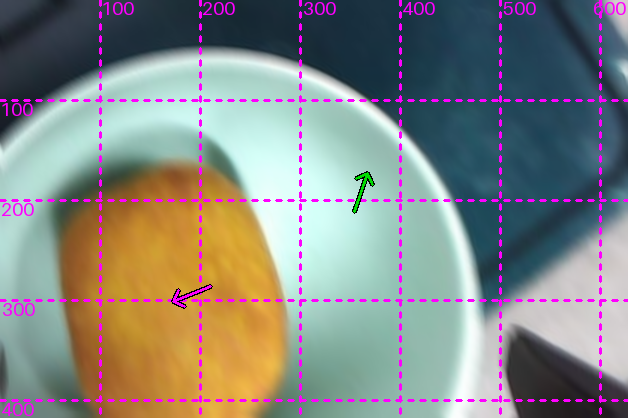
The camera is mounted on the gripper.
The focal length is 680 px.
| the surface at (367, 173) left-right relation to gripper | Right |
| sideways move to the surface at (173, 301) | Left by 2 centimetres |
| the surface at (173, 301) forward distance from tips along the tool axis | 4 centimetres |
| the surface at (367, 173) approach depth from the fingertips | 6 centimetres |
